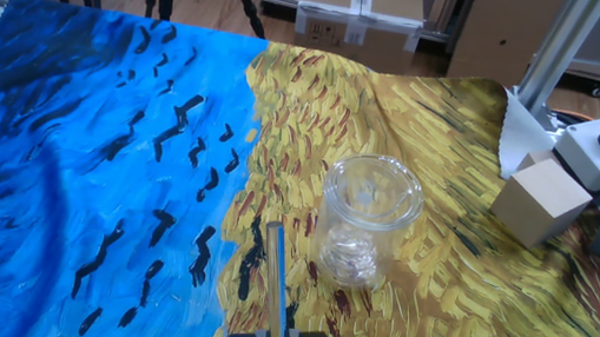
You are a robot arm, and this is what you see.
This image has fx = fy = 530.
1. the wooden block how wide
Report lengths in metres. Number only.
0.081
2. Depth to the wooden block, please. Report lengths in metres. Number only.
0.522
